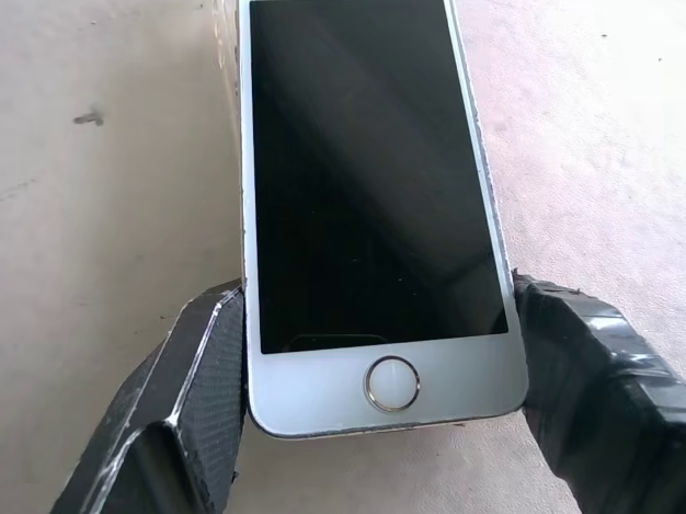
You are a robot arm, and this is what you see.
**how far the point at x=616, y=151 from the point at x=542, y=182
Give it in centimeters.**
2.6 centimeters

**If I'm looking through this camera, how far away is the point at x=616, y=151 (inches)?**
4.9 inches

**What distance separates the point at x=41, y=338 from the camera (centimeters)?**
10.4 centimeters

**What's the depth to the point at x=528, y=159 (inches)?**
4.8 inches

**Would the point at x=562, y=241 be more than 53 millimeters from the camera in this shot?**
yep

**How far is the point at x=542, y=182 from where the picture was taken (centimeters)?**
12.1 centimeters

